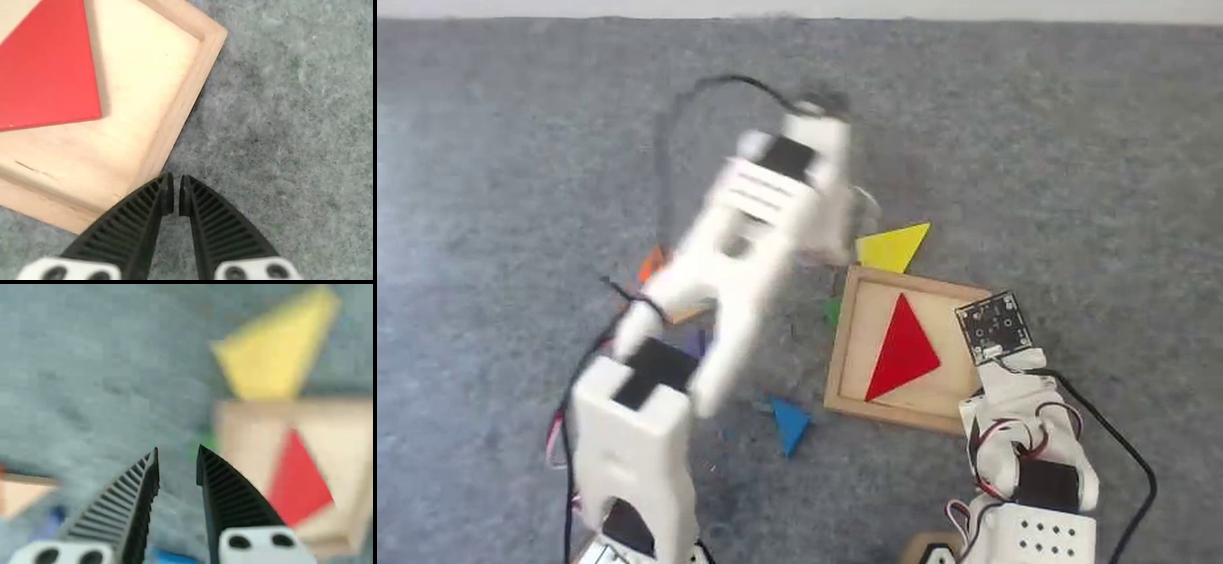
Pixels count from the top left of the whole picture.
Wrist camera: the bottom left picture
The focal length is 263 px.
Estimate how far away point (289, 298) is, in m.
0.152
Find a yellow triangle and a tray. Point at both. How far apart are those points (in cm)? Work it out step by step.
Yellow triangle: at (274, 353), depth ≈ 15.9 cm
Tray: at (250, 429), depth ≈ 17.5 cm
Gap across the image ≈ 4.7 cm
Depth gap = 17.5 − 15.9 = 1.6 cm
Straight-line distance = √(gap across the image² + depth gap²) = √(4.7² + 1.6²) = 5.0 cm
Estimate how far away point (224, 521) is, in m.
0.085
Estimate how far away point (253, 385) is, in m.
0.164
